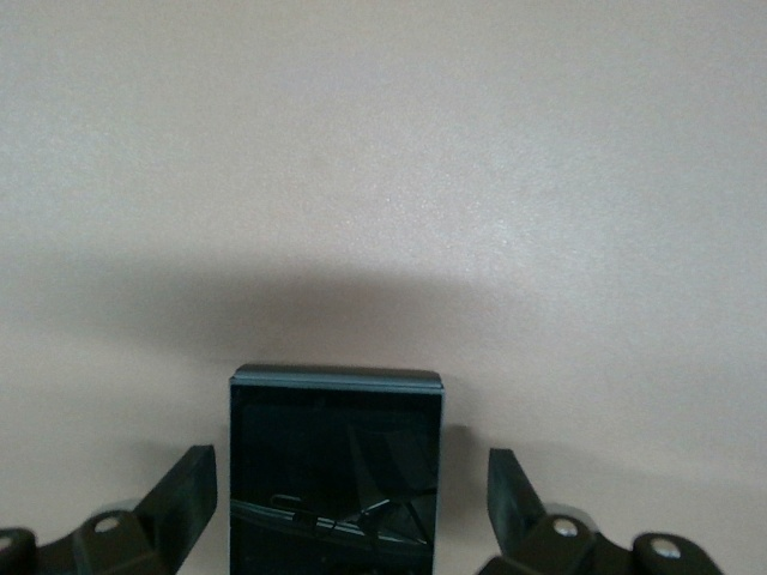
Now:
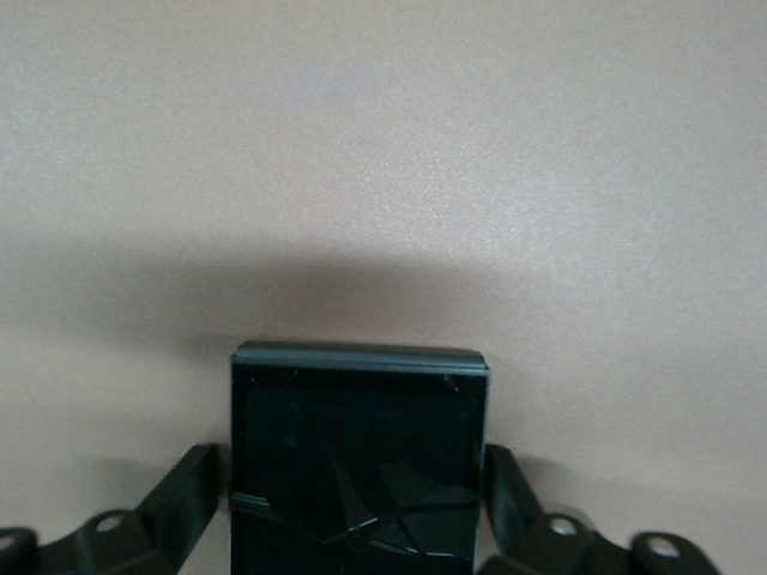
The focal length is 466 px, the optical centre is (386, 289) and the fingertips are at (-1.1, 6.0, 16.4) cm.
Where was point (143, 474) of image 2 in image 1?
[158, 454]
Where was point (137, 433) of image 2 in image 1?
[153, 418]
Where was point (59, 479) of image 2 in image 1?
[81, 456]
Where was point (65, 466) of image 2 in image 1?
[87, 445]
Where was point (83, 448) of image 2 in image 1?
[102, 429]
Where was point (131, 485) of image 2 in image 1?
[147, 463]
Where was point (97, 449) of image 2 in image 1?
[115, 431]
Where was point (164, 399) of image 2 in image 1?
[177, 392]
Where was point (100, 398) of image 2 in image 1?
[119, 388]
